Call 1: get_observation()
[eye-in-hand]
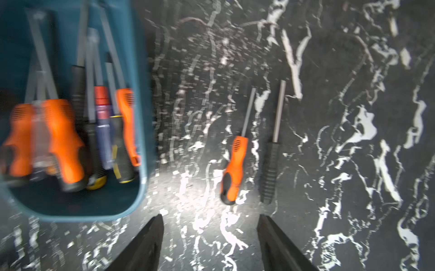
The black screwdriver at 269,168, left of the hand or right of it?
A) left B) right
B
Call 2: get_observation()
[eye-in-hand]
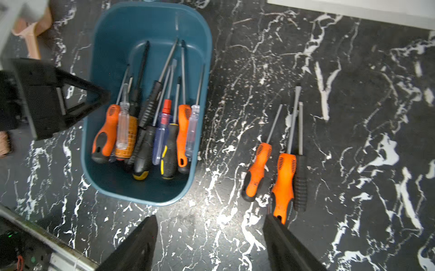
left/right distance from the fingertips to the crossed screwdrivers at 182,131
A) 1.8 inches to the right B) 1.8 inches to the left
B
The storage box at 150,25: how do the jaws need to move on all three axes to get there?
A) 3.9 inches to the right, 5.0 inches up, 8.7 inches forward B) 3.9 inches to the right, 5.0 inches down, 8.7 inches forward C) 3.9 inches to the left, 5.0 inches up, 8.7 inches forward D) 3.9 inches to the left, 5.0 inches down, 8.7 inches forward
C
